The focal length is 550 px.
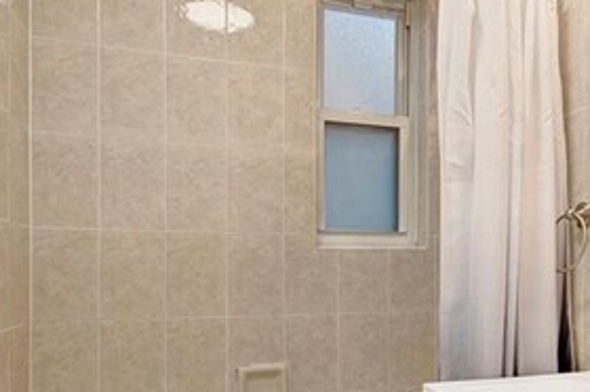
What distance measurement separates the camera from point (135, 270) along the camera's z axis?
2.04m

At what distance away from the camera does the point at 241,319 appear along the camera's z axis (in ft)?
6.79

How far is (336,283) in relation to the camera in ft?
7.03

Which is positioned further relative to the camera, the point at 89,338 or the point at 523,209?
the point at 89,338

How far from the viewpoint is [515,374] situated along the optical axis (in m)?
1.47

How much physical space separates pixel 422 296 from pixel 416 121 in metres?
0.77

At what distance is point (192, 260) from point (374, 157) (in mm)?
872

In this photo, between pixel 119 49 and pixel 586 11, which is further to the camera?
pixel 119 49

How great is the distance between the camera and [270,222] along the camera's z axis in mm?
2138

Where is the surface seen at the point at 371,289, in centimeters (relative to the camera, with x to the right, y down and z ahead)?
(32, 38, 216)

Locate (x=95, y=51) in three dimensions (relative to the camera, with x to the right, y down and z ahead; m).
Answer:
(-0.64, -0.46, 2.12)

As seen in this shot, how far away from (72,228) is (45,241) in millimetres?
90

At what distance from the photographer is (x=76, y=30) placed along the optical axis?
2.12 metres

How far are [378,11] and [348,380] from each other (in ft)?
5.23

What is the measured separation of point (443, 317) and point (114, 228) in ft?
3.86

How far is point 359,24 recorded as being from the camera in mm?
2486

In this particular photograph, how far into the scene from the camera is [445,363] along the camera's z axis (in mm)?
1487

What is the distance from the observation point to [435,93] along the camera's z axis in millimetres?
1910

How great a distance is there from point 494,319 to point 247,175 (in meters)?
1.08

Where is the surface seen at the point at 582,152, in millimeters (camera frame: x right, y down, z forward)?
(865, -133, 1533)

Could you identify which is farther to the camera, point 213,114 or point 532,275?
point 213,114
